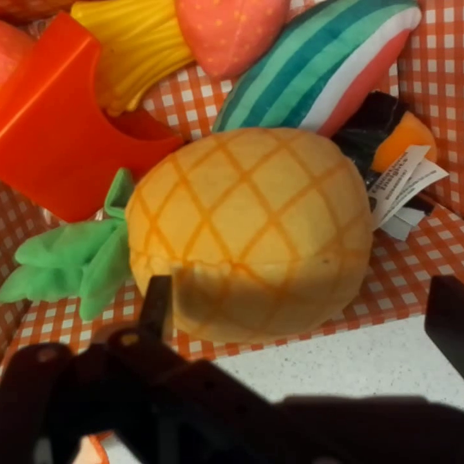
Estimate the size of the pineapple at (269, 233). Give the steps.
Real size ≈ 9.0 cm
Edge pixels: (128, 247), (375, 223)
Size in pixels = √((375 - 128)² + (247 - 223)²) = 248 px
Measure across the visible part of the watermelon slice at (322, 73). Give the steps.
Real size ≈ 4.4 cm
Edge pixels: (280, 35), (358, 106)
Size in pixels = √((358 - 280)² + (106 - 35)²) = 105 px
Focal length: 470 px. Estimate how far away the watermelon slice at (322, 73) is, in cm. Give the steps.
Depth = focal length · real size / size in pixels = 470 · 4.4 / 105 = 19.7 cm
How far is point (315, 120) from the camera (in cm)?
19.7
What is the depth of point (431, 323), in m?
0.156
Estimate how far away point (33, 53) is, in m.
0.187
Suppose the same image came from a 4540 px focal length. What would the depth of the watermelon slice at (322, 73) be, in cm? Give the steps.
Depth = focal length · real size / size in pixels = 4540 · 4.4 / 105 = 190.2 cm
